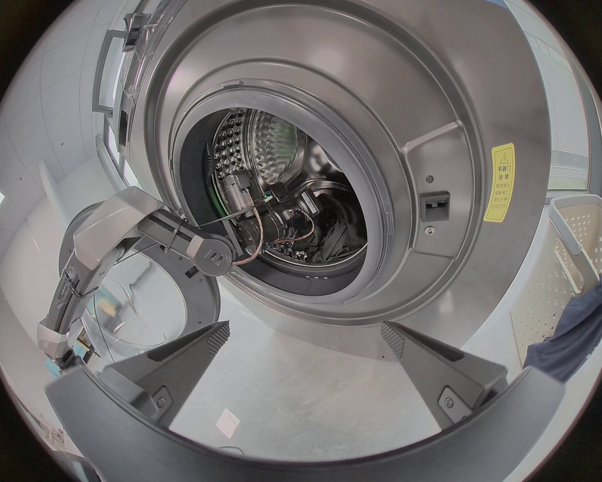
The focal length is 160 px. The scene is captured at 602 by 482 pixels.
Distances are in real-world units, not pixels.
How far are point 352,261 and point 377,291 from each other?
0.262 feet

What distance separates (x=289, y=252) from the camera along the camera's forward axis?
0.40 m

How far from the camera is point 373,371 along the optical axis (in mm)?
350

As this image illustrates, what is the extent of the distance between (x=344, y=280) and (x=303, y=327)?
0.702 ft

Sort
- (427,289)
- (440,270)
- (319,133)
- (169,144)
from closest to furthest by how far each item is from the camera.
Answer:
(319,133), (440,270), (427,289), (169,144)

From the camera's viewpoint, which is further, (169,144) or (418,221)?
(169,144)

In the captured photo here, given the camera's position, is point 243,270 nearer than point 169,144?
No

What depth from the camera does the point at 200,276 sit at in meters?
0.31

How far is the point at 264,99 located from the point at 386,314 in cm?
27.3

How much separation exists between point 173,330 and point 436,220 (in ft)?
1.73

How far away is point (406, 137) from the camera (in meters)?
0.08

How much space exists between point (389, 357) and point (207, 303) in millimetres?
470

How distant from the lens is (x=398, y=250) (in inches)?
5.15

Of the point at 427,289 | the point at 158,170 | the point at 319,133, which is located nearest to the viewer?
the point at 319,133

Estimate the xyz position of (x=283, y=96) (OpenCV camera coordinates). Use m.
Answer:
(-0.012, -0.096, 0.086)

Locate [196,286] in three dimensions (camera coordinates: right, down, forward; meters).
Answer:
(-0.231, 0.101, 0.311)

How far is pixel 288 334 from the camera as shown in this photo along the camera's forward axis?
533 mm

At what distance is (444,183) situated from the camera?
8.1cm

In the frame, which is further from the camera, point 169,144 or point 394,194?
point 169,144

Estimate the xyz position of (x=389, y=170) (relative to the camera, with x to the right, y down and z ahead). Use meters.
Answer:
(0.059, -0.047, 0.096)

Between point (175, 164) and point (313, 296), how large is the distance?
288 millimetres

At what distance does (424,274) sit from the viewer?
132 millimetres

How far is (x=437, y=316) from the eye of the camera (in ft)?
0.51
